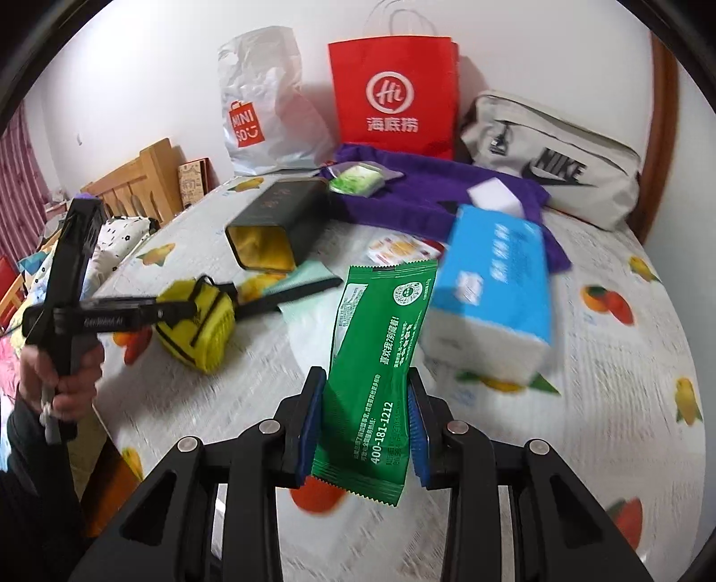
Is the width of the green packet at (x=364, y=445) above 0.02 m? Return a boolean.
true
